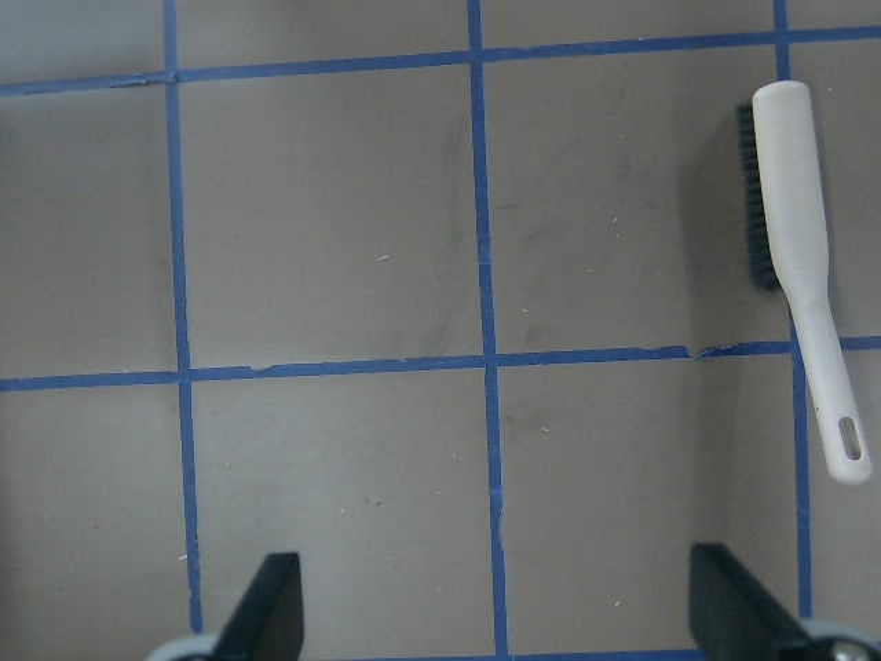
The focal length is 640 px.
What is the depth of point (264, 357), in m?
0.505
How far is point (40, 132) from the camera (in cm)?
50.7
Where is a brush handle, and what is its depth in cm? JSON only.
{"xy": [781, 103], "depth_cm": 43.6}
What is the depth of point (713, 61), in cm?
48.6
